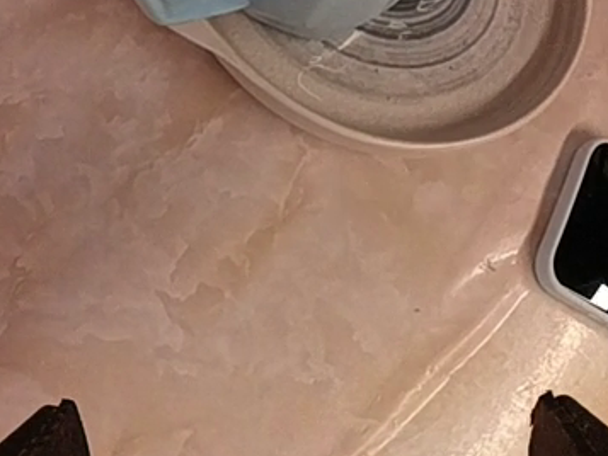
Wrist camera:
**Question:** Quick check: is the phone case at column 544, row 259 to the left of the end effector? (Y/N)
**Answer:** N

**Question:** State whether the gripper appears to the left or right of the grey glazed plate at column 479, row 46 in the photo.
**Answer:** left

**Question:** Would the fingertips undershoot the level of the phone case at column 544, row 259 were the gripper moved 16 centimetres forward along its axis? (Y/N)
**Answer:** N

